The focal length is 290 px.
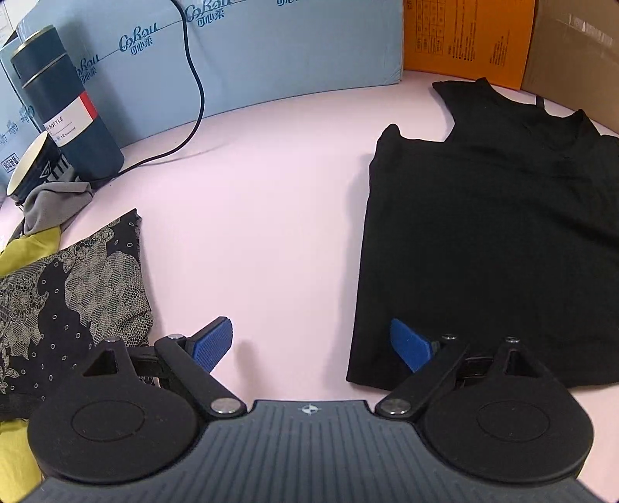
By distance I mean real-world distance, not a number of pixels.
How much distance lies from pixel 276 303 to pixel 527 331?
0.178 m

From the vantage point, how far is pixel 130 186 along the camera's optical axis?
30.2 cm

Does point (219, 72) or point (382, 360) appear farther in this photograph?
point (219, 72)

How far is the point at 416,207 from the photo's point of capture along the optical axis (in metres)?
0.210

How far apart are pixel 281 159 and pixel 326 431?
0.868ft

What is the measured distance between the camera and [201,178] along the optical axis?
0.281m

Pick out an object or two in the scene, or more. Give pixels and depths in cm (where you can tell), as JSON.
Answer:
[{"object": "pink table", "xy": [270, 193], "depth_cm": 25.4}, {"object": "dark bottle", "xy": [65, 96]}, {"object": "cardboard box", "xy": [572, 50]}, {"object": "patterned cloth", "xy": [69, 286], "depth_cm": 20.5}]

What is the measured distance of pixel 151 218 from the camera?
0.863 ft

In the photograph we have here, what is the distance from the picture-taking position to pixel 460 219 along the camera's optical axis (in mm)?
199

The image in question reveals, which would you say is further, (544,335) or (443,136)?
(443,136)

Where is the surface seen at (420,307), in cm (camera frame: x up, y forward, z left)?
(-3.1, 17.3, -6.9)

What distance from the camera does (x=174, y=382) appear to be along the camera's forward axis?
7.7 cm

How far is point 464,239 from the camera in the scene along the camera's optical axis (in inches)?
7.51

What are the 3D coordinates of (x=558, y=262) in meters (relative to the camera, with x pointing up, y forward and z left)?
(-0.004, 0.168, -0.197)

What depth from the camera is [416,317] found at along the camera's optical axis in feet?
0.559

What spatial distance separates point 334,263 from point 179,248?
0.136 meters

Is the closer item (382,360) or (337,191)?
(382,360)

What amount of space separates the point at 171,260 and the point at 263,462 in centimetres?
22.0
